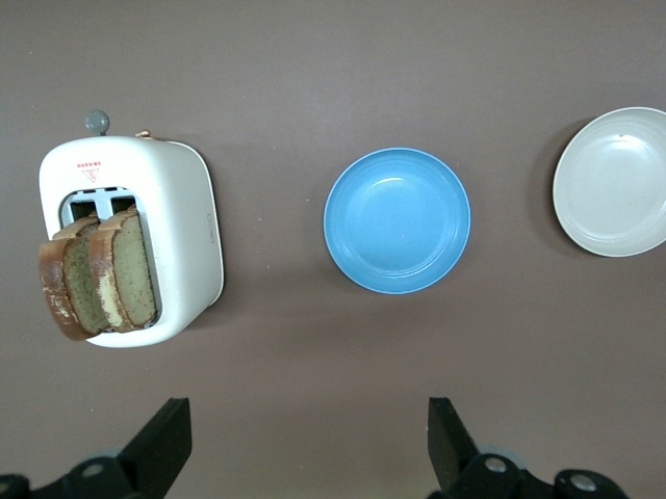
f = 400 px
Give the 3D coordinates of the slice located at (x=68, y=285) relative to the camera origin, in centimeters, with the axis convention x right, y up, z backward. Answer: (-23.5, -2.7, -35.0)
